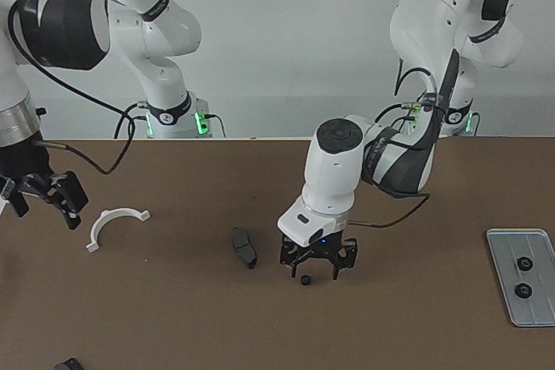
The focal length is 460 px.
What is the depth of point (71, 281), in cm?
97.7
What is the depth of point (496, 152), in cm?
121.8
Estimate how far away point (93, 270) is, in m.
0.995
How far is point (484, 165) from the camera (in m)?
1.194
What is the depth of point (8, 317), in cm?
92.5
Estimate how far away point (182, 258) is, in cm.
101.7
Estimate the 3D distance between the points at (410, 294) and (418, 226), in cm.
18.5
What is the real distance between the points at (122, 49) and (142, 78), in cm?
9.7
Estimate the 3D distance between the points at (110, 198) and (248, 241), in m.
0.367
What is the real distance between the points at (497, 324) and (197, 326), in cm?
61.0
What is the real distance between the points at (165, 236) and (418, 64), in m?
0.658
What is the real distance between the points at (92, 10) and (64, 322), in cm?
62.4
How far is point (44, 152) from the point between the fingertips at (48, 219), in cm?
13.7
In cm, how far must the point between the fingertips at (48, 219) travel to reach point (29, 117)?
19.4
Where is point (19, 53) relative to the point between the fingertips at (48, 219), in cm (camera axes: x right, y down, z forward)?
5.0, -20.3, -14.9
